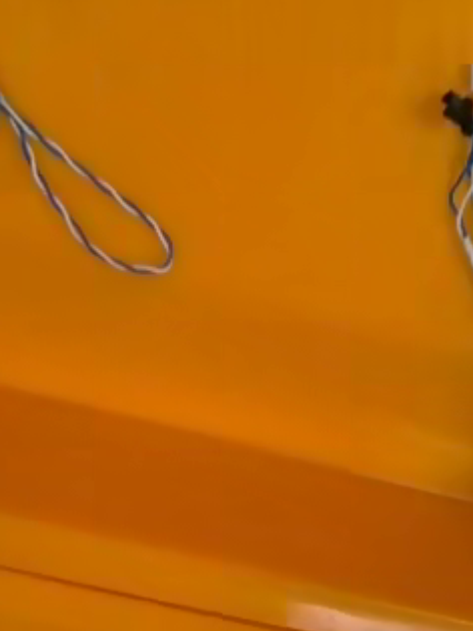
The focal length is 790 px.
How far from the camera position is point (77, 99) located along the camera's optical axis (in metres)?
0.228

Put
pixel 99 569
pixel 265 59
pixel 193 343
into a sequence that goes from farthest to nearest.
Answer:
pixel 193 343 > pixel 265 59 > pixel 99 569

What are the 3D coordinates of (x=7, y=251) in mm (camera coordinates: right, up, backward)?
(-71, 20, -239)

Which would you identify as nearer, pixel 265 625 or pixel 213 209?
pixel 265 625

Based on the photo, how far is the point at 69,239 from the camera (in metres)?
0.240

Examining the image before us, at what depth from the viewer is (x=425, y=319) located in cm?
26.1

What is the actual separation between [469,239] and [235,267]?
0.074 m

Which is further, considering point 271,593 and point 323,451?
point 323,451

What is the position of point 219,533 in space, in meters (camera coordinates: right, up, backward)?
(-0.005, -0.061, -0.219)

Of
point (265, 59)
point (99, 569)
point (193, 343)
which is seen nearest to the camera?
point (99, 569)

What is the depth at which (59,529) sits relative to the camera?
0.199m

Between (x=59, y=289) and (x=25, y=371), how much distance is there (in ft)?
0.099

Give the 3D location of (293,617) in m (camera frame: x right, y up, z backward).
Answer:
(0.015, -0.081, -0.213)

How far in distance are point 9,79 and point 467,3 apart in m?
0.134

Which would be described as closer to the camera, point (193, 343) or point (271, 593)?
point (271, 593)

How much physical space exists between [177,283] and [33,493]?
0.079 meters

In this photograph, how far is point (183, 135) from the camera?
23.5 cm

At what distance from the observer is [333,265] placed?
252mm

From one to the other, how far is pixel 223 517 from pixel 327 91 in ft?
0.421

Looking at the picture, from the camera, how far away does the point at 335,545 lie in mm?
233

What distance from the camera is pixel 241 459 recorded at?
0.261 m

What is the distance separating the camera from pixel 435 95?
240 millimetres
